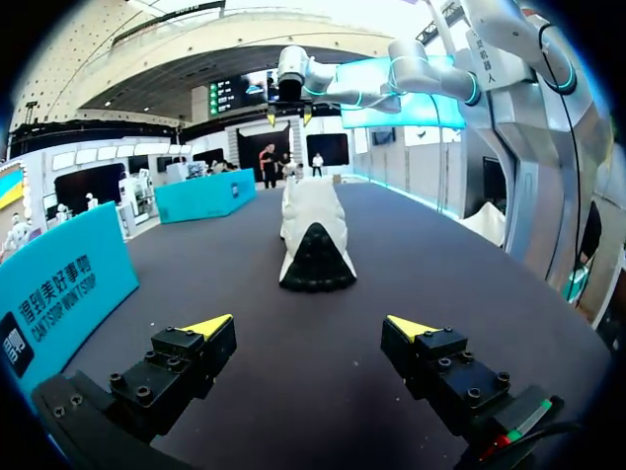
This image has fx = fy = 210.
Give me the depth of the point at (335,353). Measure in m.
0.15 metres
What is the distance between the camera and the shoe at (315,230)? Measure in m.
0.20 metres
Please tell me the depth of the point at (151,188) as seen from the camera. Measure in m.
4.94 metres
Camera-to-point at (430,193) range? Measure in m.
3.75 metres
